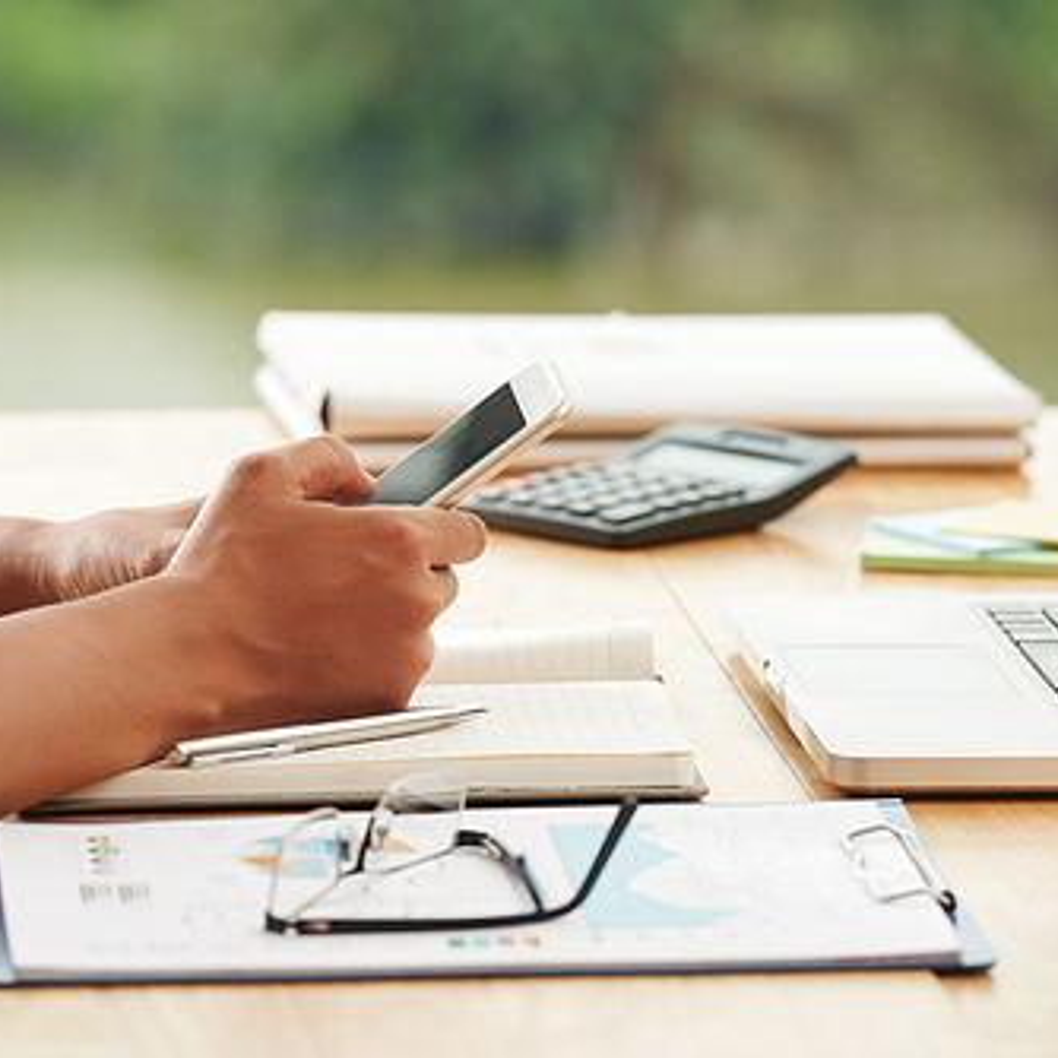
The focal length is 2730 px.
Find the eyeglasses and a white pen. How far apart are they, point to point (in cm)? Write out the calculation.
Eyeglasses: at (400, 850), depth ≈ 84.7 cm
White pen: at (318, 736), depth ≈ 92.3 cm
Difference across the image ≈ 4.2 cm
Depth difference = 92.3 - 84.7 = 7.6 cm
Total distance = √(difference across the image² + depth difference²) = √(4.2² + 7.6²) = 8.7 cm
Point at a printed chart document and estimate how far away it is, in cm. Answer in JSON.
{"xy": [622, 926], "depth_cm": 80.4}
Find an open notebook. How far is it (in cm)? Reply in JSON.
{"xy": [502, 755], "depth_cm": 90.8}
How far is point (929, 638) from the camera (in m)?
1.064
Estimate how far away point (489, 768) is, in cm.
90.6
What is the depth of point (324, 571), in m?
0.947
